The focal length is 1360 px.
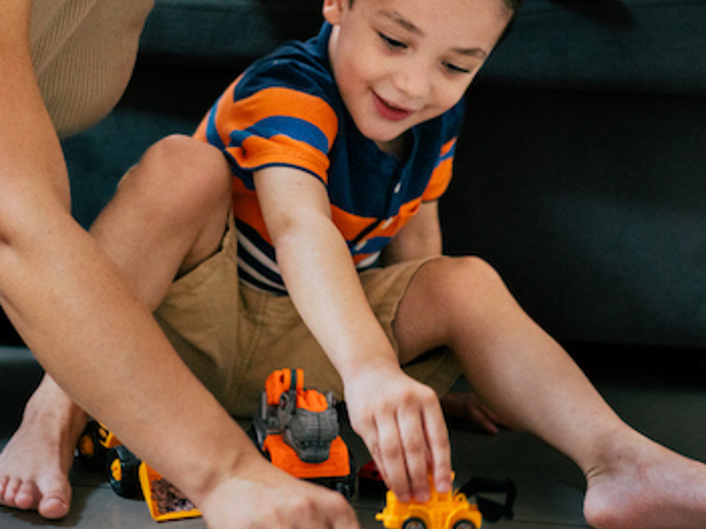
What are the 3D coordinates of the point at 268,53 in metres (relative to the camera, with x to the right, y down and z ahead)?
(-0.09, -0.22, 1.39)

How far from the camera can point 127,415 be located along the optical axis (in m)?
0.80

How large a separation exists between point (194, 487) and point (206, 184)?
0.43 meters

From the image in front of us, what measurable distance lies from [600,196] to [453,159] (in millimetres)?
158

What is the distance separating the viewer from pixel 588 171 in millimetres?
1440

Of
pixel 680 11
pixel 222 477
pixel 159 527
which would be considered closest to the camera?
pixel 222 477

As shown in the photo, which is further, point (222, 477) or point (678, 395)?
point (678, 395)

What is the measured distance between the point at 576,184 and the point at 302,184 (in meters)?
0.43

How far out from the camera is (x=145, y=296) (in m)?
1.17

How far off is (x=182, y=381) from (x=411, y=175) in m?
0.48

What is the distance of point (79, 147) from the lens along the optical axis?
1.47m

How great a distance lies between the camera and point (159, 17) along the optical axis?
4.53 feet

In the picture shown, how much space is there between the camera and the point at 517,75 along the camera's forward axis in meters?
1.37

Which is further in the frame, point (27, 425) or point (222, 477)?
point (27, 425)

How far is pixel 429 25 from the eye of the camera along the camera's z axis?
1.13 meters

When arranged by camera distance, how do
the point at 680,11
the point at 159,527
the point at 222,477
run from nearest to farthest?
the point at 222,477
the point at 159,527
the point at 680,11

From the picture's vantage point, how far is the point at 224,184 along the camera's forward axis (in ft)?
3.87

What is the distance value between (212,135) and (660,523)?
1.61ft

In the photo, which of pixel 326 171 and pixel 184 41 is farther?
pixel 184 41

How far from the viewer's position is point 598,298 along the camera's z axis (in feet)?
4.79

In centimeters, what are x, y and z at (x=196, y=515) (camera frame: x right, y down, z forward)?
(-13, 20, 110)

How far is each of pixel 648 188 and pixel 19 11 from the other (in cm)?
78

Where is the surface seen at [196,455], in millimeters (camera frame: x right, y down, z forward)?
(-91, 109, 789)
